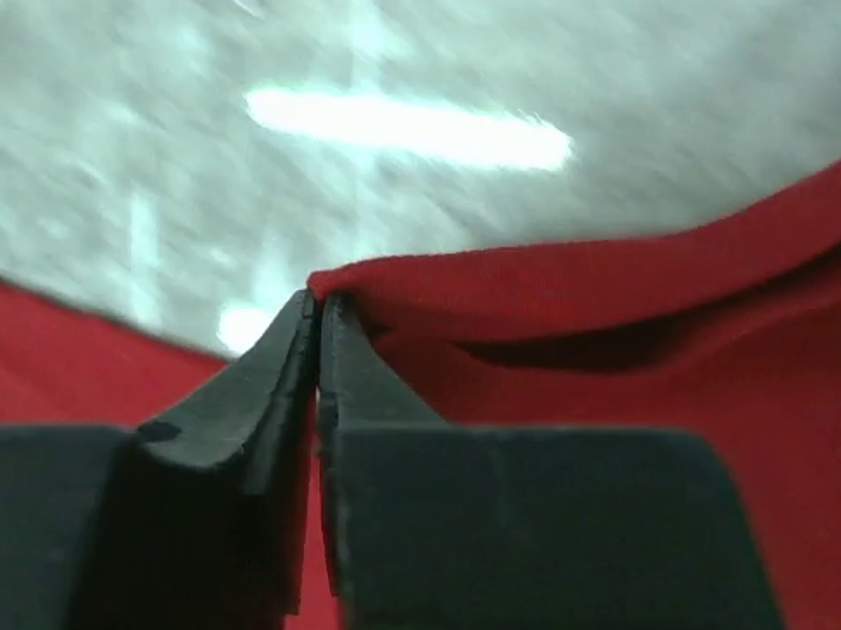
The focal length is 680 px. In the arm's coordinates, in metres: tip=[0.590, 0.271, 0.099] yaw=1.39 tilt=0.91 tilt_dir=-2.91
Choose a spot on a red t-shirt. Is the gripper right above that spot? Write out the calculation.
Red t-shirt: pixel (608, 285)
Where the gripper would land: (439, 268)
Offset right in the picture ≈ 0.054 m
Offset up in the picture ≈ 0.002 m
Picture right, in the arm's axes = (cos(yaw), sin(yaw)) = (cos(1.39), sin(1.39)) = (0.180, 0.984)
Picture up, in the arm's axes = (-sin(yaw), cos(yaw)) = (-0.984, 0.180)
Move = offset right × picture right + offset up × picture up = 0.054 × (0.180, 0.984) + 0.002 × (-0.984, 0.180) = (0.008, 0.053) m
New position = tip + move = (0.590, 0.271) + (0.008, 0.053) = (0.598, 0.324) m
Length of the move = √(0.008² + 0.053²) = 0.054 m
Lined up (within 0.02 m)? 0.054 ≥ 0.02, so no
